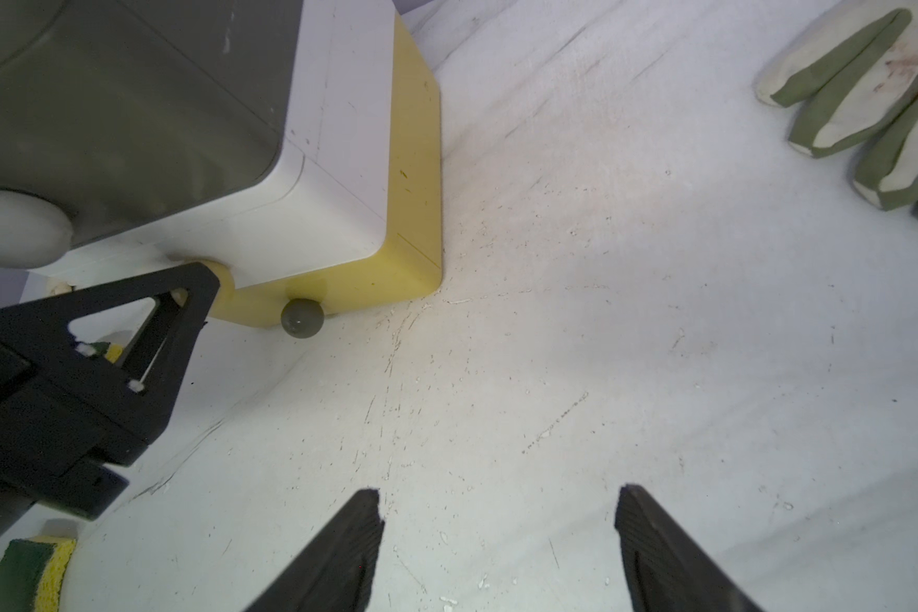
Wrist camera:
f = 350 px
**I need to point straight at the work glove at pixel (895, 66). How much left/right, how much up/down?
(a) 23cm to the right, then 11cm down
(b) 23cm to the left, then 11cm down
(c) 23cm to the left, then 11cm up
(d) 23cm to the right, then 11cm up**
d

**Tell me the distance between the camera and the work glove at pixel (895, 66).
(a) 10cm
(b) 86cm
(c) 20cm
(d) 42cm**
c

